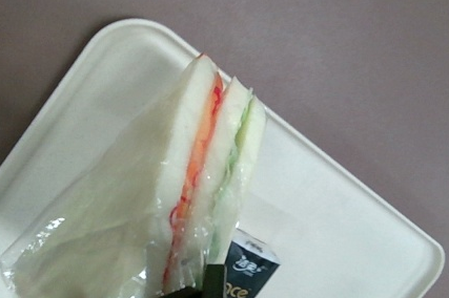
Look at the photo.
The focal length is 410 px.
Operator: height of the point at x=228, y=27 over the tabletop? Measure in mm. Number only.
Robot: 0
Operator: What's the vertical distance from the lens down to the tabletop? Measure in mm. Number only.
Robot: 278
